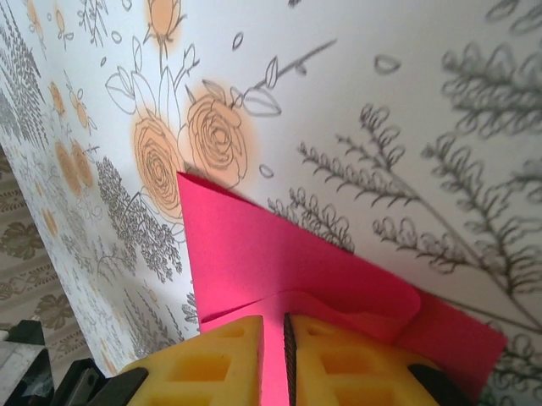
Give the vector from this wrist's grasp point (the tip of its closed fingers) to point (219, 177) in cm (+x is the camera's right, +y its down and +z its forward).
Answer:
(-1.7, -4.3, 0.3)

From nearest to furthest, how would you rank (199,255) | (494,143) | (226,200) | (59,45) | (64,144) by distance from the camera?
(494,143) → (226,200) → (199,255) → (59,45) → (64,144)

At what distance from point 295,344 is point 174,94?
0.254 feet

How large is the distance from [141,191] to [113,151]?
0.028 metres

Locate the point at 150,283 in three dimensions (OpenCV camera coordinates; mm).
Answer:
(-67, 44, 180)

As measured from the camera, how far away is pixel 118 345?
0.329 m

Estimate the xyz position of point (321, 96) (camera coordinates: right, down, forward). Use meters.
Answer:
(0.009, -0.020, 0.062)

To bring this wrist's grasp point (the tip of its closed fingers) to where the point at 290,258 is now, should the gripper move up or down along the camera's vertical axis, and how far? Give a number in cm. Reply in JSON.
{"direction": "up", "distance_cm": 2.1}

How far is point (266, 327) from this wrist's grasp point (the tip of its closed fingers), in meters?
0.010

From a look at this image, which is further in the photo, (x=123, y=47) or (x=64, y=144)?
(x=64, y=144)

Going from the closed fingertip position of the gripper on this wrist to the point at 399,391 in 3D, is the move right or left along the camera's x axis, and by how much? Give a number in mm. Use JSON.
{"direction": "right", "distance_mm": 20}

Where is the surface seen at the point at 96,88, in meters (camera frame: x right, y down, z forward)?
(-0.076, -0.049, 0.141)

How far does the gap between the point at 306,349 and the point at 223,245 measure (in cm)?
4.5

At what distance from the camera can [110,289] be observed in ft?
0.863

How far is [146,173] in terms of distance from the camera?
5.24 inches

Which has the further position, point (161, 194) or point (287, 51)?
point (161, 194)

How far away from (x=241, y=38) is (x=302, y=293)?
0.204ft

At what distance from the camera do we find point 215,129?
90 millimetres

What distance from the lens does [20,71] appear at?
0.233 m

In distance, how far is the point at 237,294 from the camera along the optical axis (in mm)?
108

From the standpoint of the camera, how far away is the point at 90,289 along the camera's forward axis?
33.7 cm

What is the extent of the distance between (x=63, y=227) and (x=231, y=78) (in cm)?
32.7

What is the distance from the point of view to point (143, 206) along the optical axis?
14.8 cm

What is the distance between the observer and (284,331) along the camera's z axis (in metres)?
0.090

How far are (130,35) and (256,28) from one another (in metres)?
0.059

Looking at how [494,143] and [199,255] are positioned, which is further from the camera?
[199,255]

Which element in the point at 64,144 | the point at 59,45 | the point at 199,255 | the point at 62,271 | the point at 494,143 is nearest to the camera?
the point at 494,143
